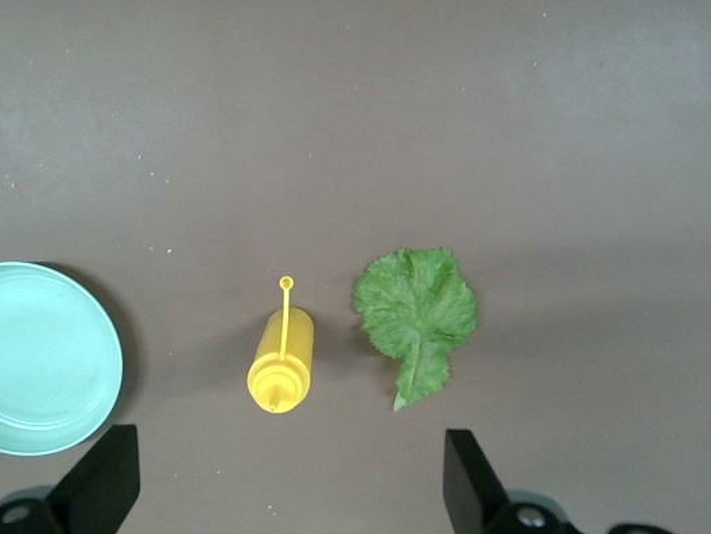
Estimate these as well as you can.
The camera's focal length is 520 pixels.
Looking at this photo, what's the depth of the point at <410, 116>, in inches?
About 19.8 inches
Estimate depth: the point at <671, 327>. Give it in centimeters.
About 55.7 centimeters
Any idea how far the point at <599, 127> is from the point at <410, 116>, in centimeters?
About 18.8 centimeters
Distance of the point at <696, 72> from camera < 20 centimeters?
No
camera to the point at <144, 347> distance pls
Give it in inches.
About 20.7 inches
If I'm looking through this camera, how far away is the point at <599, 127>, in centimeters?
About 51.6 centimeters
